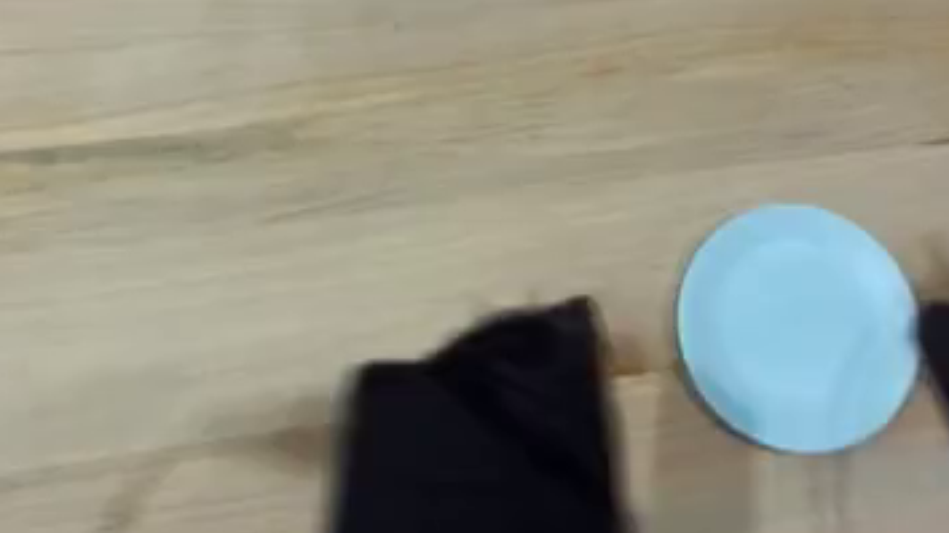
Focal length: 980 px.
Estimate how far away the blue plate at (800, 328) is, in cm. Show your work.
Actual size ~ 11.6 cm
Edge pixels: (797, 204), (797, 453)
Size in pixels = 453 - 204 = 249 px
Distance from the camera = focal length * actual size / size in pixels = 980 * 11.6 / 249 = 45.7 cm
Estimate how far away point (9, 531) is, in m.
0.39
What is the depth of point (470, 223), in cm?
44.7
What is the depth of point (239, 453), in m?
0.41
